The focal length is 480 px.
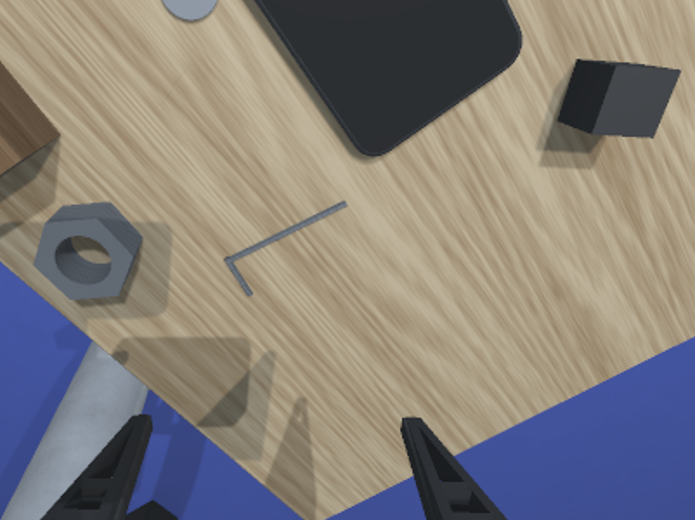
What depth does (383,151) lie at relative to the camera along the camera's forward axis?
21.1cm

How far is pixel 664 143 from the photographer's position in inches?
9.43

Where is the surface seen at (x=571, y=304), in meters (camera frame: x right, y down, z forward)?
(0.115, 0.024, 0.275)

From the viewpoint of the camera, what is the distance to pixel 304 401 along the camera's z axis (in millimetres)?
281

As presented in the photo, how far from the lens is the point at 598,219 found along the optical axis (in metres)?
0.253

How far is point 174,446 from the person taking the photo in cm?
110.5

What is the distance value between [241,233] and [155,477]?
115.4 centimetres

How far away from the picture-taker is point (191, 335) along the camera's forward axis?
24.8 cm

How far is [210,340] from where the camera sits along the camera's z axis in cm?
25.1

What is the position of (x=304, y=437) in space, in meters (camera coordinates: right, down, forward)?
(-0.028, 0.108, 0.294)

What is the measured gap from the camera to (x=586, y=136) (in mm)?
232

